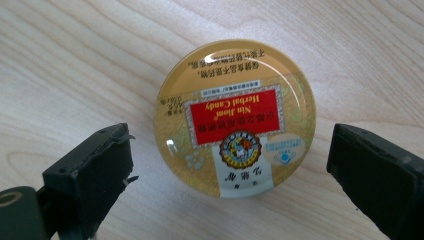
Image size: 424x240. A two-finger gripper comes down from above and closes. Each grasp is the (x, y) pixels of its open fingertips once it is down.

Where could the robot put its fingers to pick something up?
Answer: [[159, 166], [307, 64]]

